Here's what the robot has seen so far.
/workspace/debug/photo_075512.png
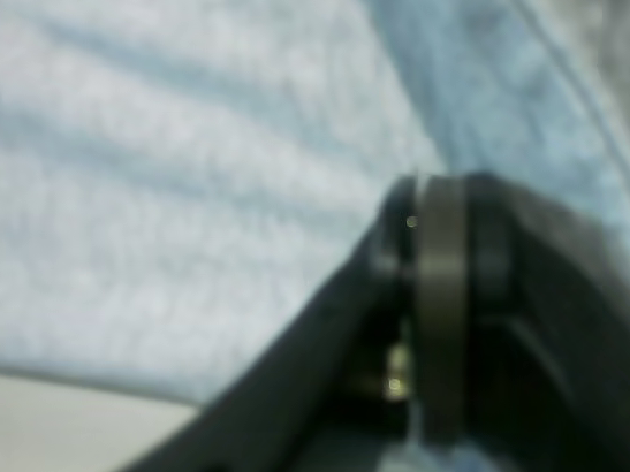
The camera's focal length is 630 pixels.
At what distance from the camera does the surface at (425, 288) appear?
0.09 meters
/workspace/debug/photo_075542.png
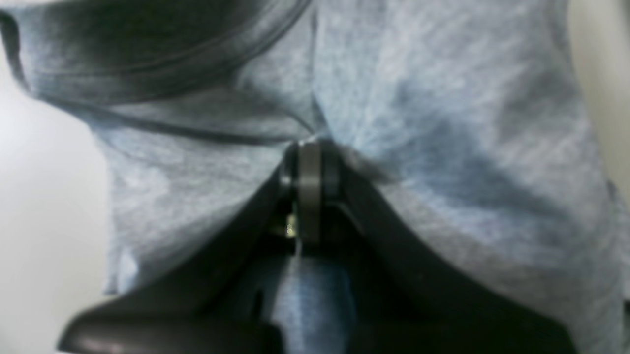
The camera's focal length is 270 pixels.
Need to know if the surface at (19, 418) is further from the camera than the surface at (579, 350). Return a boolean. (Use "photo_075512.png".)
true
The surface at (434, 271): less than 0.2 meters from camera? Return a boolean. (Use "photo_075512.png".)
true
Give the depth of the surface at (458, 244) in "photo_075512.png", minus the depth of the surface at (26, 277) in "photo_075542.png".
-0.08 meters
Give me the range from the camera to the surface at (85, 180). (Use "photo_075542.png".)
0.15 meters
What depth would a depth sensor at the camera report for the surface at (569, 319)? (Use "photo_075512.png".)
0.08 meters
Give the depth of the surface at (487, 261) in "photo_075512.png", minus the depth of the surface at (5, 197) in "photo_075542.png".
-0.07 meters
